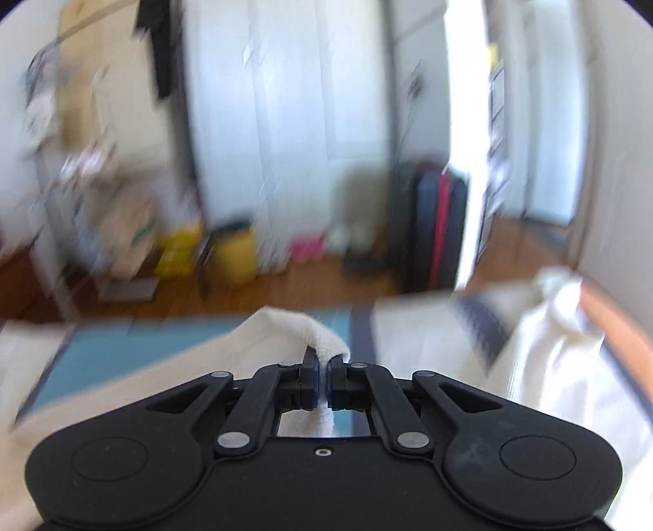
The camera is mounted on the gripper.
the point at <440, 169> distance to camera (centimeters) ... 94.2
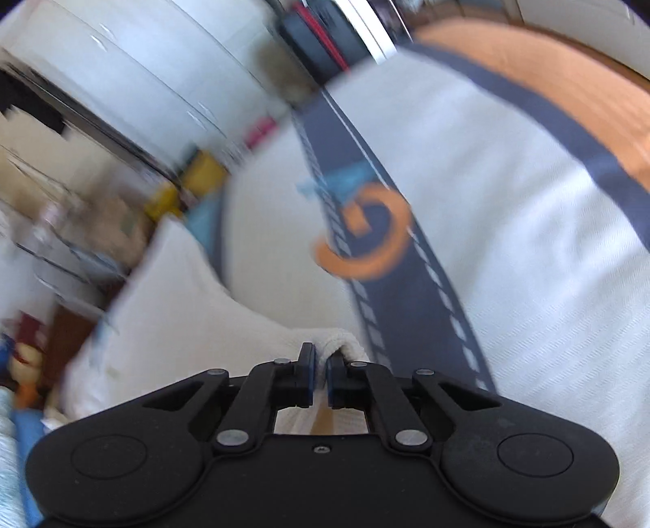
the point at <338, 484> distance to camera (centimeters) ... 4.4
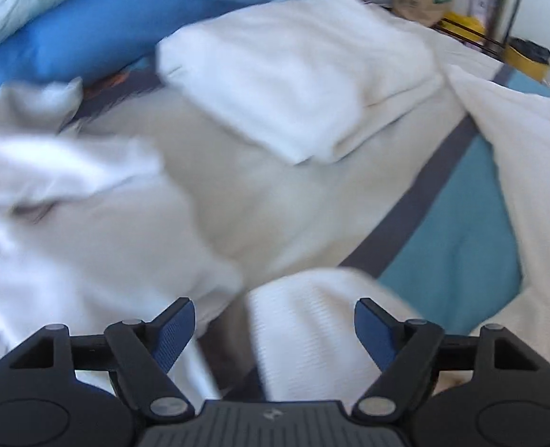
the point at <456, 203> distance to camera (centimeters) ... 29.9
